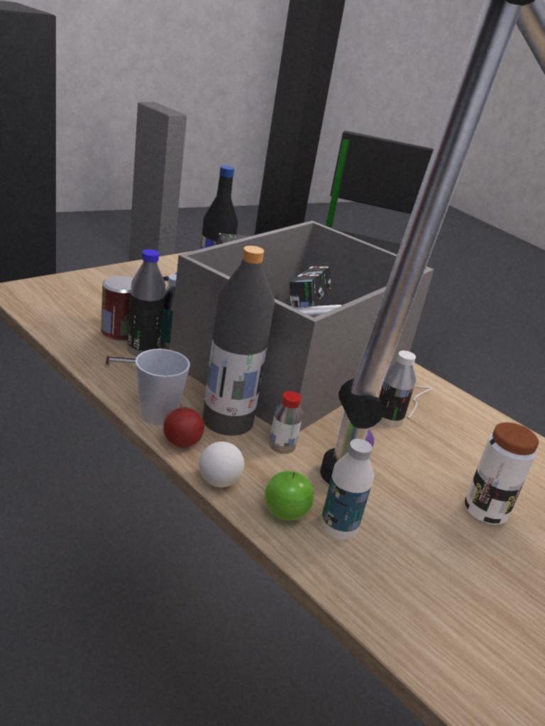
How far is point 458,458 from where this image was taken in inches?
46.40

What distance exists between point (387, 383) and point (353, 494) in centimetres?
32.6

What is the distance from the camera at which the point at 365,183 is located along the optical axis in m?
2.70

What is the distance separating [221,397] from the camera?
1.10m

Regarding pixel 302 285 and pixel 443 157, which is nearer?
pixel 443 157

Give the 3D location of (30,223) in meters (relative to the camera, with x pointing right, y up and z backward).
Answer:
(-0.953, 0.548, -2.688)

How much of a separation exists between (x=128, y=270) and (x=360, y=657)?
3.607 feet

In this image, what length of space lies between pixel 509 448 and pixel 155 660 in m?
0.95

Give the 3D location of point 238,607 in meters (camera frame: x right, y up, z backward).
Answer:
(-0.083, -0.593, -1.653)

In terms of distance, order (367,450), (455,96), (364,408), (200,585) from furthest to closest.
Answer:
(200,585)
(364,408)
(367,450)
(455,96)

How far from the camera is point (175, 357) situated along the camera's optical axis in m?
1.14

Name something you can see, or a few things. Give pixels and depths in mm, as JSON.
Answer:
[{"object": "cup", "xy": [160, 388], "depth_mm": 1077}, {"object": "box", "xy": [310, 286], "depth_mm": 1203}]

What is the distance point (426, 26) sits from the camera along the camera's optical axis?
4499 millimetres

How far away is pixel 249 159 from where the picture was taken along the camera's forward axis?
14.063 ft

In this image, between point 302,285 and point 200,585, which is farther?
point 200,585

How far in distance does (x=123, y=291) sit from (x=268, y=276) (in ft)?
1.01

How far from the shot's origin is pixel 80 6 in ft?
10.97

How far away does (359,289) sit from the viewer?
4.743 ft
